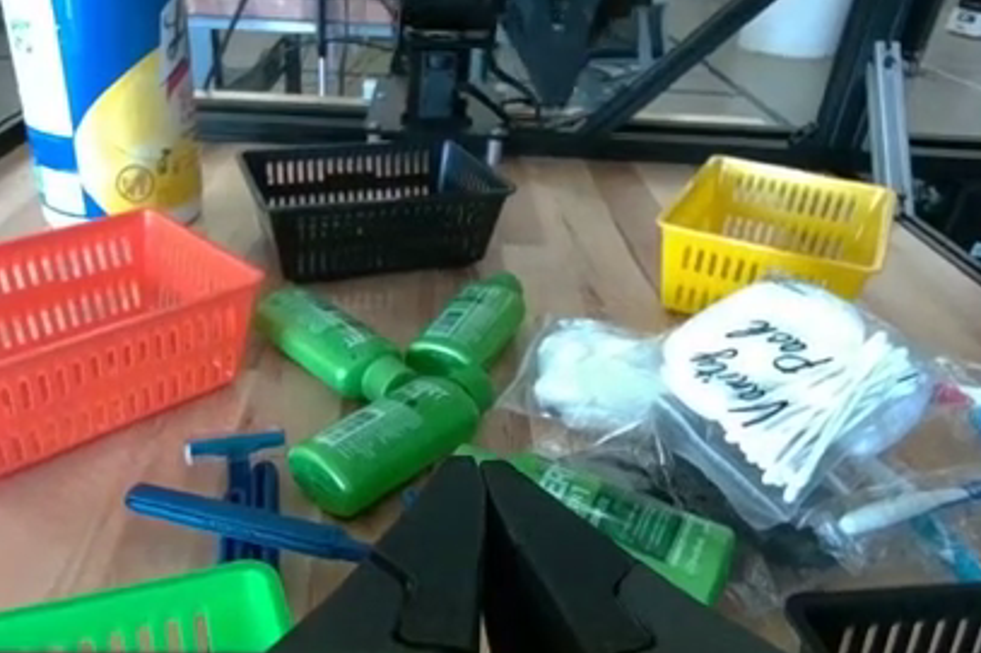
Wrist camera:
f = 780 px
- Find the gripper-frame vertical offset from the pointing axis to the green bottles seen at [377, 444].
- down by 0.077 m
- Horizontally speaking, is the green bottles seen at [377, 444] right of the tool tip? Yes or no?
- no
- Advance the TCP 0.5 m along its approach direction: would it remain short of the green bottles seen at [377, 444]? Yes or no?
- no
